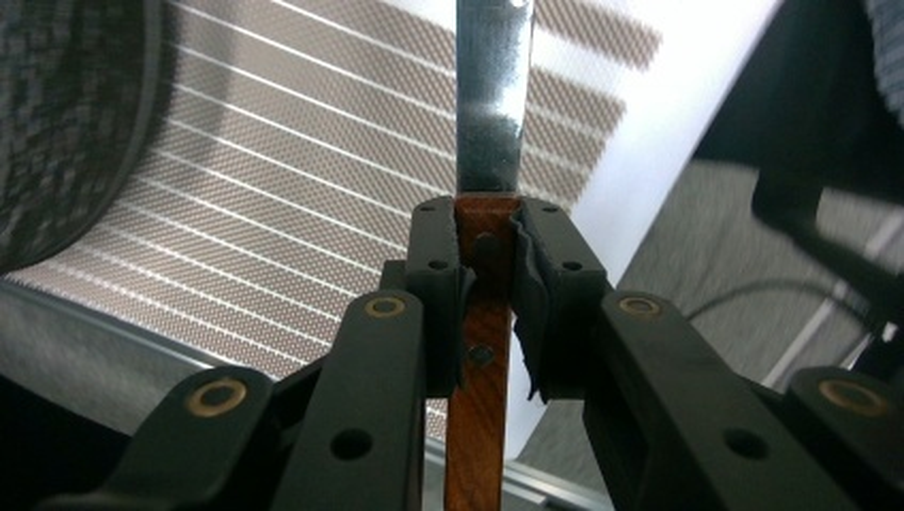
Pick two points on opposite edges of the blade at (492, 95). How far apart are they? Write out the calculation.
Physical size ≈ 1.4 cm
Endpoints: (457, 95), (525, 95)
Size in the image = 525 − 457 = 68 px
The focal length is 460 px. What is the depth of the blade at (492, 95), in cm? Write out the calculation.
Depth = focal length × physical size ÷ size in the image = 460 × 1.4 ÷ 68 = 9.5 cm
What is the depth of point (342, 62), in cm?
15.5
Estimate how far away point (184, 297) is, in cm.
18.8
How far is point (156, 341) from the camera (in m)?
0.20
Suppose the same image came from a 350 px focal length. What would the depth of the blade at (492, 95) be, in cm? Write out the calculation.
Depth = focal length × physical size ÷ size in the image = 350 × 1.4 ÷ 68 = 7.2 cm
